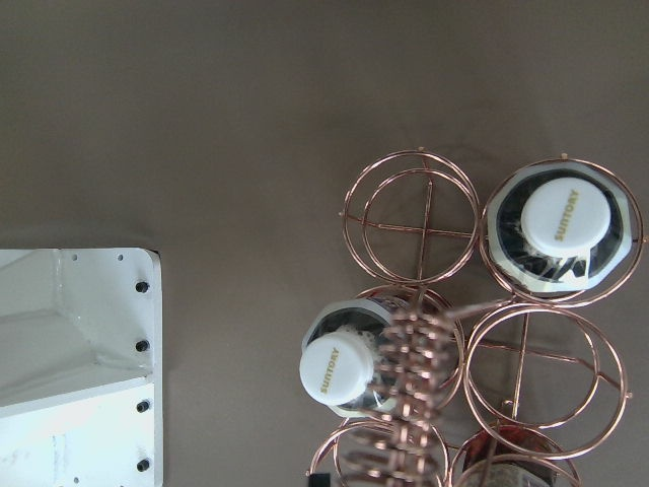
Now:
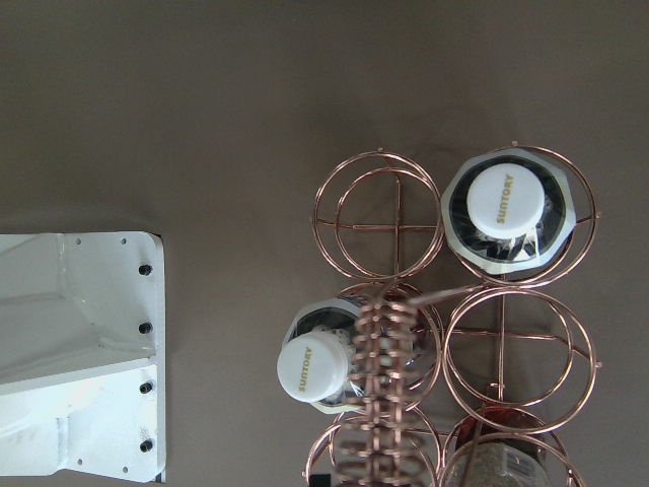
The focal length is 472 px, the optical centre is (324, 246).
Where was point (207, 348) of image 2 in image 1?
[205, 367]
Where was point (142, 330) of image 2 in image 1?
[139, 348]
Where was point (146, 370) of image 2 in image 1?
[143, 389]
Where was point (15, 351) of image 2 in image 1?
[10, 373]
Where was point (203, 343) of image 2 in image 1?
[201, 362]
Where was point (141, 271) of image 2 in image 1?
[138, 288]
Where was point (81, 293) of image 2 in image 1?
[77, 310]
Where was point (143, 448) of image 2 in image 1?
[140, 468]
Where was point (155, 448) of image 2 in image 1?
[152, 468]
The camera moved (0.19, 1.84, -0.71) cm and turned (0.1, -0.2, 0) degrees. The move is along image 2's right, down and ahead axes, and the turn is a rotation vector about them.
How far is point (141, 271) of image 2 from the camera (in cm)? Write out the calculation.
Same point in image 1: (138, 288)
Lens distortion: small
With the camera's turn undone = (138, 288) rotated by (-0.1, 0.2, 0) degrees = (140, 289)
Shift in y = 289 − 271 = 18 px
Pixels from centre = 289 − 246 = 43 px
Depth = (focal length × move down − pixels from centre × move ahead) ÷ shift = (472 × 1.84 − 43 × (-0.71)) ÷ 18 = (868.48 − (-30.53)) ÷ 18 = 899.01 ÷ 18 = 49.9 cm
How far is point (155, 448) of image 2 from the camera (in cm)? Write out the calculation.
Same point in image 1: (152, 468)
Lens distortion: small
With the camera's turn undone = (152, 468) rotated by (-0.1, 0.2, 0) degrees = (154, 469)
Shift in y = 469 − 448 = 21 px
Pixels from centre = 469 − 246 = 223 px
Depth = (focal length × move down − pixels from centre × move ahead) ÷ shift = (472 × 1.84 − 223 × (-0.71)) ÷ 21 = (868.48 − (-158.33)) ÷ 21 = 1026.81 ÷ 21 = 48.9 cm
